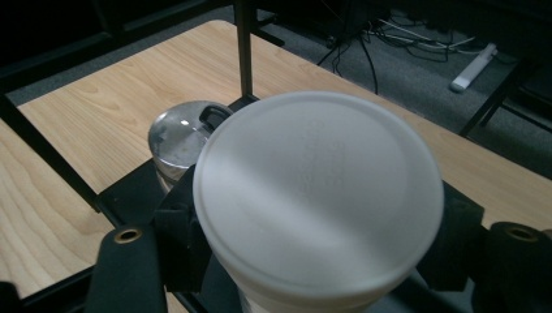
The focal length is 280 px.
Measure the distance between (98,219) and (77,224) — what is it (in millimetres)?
17

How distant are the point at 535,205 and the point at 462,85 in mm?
1512

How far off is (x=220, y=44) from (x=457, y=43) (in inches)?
76.67

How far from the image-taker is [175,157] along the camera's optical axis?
0.486 ft

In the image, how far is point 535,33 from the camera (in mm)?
134

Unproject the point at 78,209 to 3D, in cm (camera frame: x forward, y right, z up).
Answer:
(25.4, -17.8, -4.7)

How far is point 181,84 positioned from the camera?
37.4 centimetres

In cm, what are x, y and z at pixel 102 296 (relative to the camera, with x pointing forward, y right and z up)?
(5.0, -3.1, -2.5)

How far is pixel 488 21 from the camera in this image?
0.142 m

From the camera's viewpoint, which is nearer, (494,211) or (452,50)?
(494,211)

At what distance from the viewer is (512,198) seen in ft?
0.946

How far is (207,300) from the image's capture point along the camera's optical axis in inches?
7.91

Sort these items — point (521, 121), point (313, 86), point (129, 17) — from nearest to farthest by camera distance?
point (129, 17) → point (313, 86) → point (521, 121)

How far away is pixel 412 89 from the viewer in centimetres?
153.9

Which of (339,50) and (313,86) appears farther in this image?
(339,50)

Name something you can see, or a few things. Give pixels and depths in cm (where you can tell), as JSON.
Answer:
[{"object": "power strip", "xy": [475, 61], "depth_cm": 167.6}, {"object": "metal lid", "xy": [176, 133], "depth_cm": 15.7}, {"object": "white lid", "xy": [319, 196]}]

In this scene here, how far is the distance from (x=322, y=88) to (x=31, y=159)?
1.122ft

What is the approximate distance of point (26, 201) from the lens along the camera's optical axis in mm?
256
